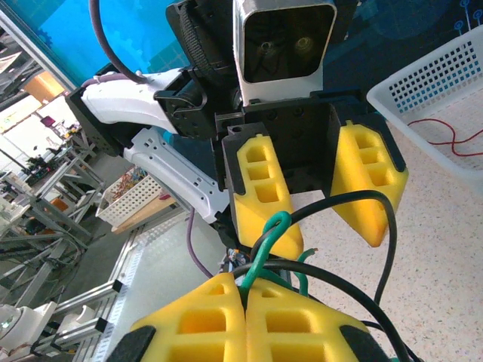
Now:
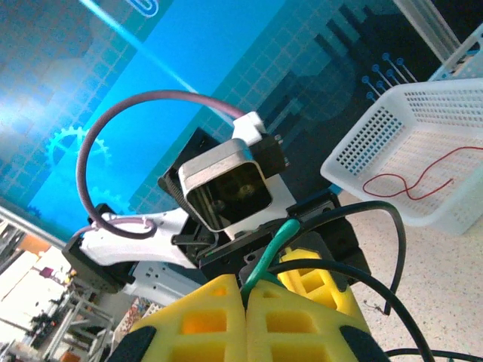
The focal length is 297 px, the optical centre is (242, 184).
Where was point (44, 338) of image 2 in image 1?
[38, 180]
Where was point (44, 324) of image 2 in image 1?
[40, 167]
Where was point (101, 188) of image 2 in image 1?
[123, 36]
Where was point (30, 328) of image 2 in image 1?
[26, 166]
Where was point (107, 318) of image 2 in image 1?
[98, 181]
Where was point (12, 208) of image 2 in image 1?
[21, 26]
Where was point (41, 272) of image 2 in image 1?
[42, 119]
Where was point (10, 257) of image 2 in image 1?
[14, 96]
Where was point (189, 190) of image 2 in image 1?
moved
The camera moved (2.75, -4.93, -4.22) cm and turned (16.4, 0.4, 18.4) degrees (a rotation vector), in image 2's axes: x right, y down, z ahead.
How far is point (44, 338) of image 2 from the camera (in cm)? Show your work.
In image 1: (38, 180)
Lens distortion: small
Without the rotation = (38, 180) rotated by (-16.4, -0.4, -18.4) degrees = (44, 338)
Parallax in x = 44 - 44 = 0 px, too small to triangulate
Depth ≈ 348.1 cm
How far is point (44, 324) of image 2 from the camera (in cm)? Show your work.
In image 1: (40, 167)
Lens distortion: small
Without the rotation = (40, 167) rotated by (-16.4, -0.4, -18.4) degrees = (45, 322)
Parallax in y = 322 - 324 = -2 px, too small to triangulate
Depth ≈ 353.4 cm
